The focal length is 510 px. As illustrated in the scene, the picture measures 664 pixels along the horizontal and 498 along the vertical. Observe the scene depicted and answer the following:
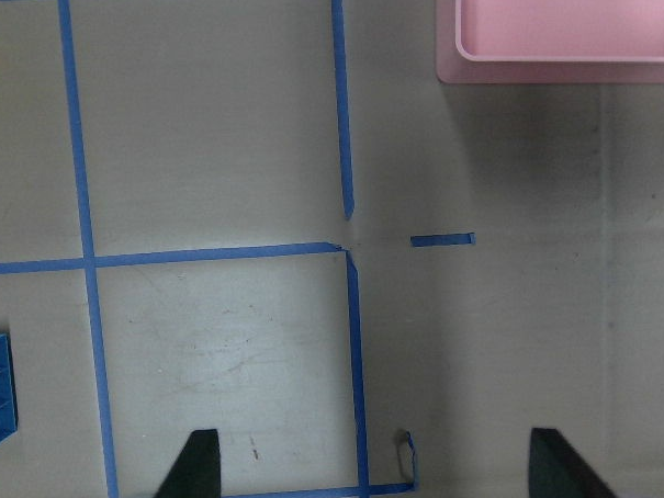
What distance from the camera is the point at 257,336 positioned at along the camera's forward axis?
477mm

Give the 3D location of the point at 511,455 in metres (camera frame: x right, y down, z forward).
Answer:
(0.175, 0.201, 0.489)

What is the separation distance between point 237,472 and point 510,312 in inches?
11.89

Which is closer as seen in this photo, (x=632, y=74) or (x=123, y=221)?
(x=632, y=74)

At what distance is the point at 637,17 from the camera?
17.96 inches

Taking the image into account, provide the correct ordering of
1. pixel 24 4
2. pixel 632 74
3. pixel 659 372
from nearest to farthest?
pixel 632 74 < pixel 24 4 < pixel 659 372

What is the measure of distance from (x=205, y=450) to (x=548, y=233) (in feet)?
1.377

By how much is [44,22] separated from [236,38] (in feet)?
0.555

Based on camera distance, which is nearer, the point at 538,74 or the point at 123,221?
the point at 538,74

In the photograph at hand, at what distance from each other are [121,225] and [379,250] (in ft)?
0.778

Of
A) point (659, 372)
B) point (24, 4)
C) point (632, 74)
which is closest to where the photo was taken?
point (632, 74)

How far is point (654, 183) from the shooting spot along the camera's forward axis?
0.471 metres

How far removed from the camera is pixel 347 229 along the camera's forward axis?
47.0 centimetres

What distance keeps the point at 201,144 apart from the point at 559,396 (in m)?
0.412

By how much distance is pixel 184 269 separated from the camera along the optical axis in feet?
1.545

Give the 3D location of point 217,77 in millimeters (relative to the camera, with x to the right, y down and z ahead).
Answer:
(-102, -154, 458)

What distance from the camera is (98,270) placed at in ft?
1.540

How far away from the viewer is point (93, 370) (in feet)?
1.563

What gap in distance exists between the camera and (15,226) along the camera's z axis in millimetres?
465

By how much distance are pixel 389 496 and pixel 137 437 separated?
0.247m

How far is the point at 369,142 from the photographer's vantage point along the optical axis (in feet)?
1.525

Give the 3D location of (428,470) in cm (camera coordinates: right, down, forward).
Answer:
(9.3, 21.4, 48.9)
